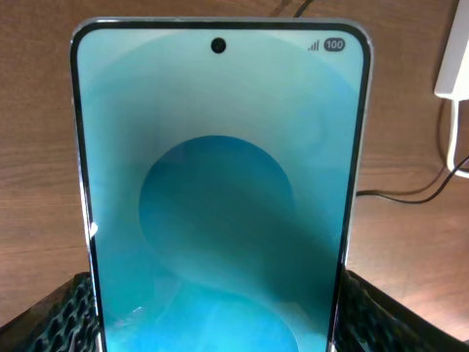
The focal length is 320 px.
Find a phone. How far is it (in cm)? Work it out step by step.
Pixel: (221, 101)
Opposite edges: (81, 184), (354, 184)
Span in the image = 354 - 81 = 273 px
Physical span ~ 6.9 cm
Depth = focal length * physical span / span in the image = 320 * 6.9 / 273 = 8.1 cm
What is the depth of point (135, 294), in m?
0.09
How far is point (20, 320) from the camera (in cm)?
6.5
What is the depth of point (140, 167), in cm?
7.9
